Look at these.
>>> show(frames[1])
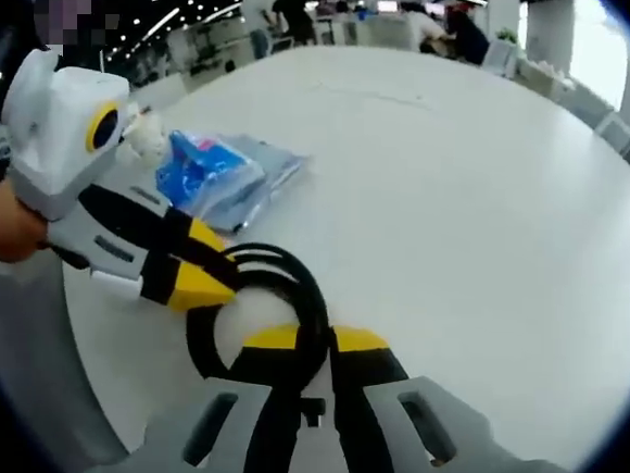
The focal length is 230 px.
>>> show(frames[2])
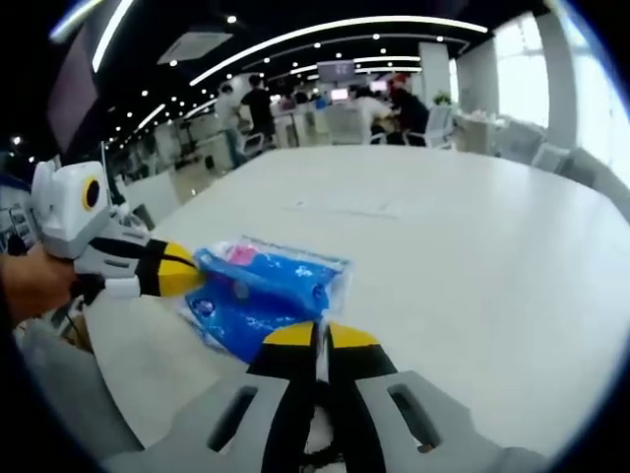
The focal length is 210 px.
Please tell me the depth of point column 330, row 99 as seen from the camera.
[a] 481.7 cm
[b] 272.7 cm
b
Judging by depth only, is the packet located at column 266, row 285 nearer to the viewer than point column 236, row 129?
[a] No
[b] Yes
b
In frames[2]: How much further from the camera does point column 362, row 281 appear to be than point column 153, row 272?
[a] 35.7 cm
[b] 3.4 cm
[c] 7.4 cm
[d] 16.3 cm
d
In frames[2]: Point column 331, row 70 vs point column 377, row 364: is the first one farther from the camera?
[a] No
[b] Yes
b
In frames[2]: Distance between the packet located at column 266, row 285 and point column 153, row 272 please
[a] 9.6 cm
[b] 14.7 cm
a
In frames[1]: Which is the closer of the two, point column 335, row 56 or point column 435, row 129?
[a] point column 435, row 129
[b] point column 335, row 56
a
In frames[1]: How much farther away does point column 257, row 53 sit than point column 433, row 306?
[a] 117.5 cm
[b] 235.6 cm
b
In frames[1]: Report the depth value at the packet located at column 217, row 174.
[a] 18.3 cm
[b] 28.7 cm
a
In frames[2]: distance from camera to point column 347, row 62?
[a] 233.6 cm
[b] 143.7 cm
a
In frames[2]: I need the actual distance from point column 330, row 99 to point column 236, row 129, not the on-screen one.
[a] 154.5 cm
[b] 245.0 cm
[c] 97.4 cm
a
